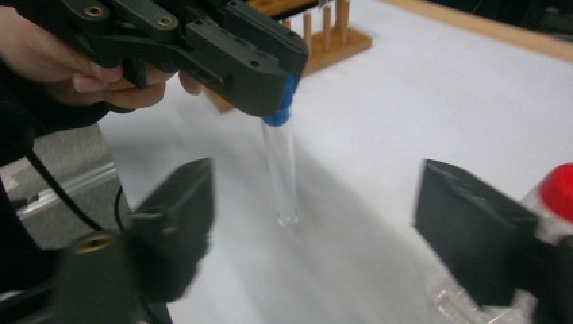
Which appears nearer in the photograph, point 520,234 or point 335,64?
point 520,234

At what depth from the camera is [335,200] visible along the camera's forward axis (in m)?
0.25

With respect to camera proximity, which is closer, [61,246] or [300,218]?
[300,218]

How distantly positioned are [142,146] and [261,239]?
18.2cm

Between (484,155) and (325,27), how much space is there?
0.24 meters

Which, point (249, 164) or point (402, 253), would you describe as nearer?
point (402, 253)

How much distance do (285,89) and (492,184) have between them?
0.748ft

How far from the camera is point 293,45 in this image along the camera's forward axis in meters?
0.11

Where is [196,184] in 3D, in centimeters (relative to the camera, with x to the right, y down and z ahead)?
(-2.4, 0.6, 8.0)

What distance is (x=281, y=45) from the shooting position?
11.3cm

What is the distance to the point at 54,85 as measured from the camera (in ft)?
0.59

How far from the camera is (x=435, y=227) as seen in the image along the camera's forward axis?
0.08 meters

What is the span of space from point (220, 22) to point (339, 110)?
0.22 metres

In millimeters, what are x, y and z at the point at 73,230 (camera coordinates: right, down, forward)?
(-757, 245, 1040)

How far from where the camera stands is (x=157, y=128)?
340 millimetres

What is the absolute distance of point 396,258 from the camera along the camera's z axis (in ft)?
0.70

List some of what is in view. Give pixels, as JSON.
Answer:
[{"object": "clear tube", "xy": [281, 168]}]

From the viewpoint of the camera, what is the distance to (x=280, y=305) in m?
0.20
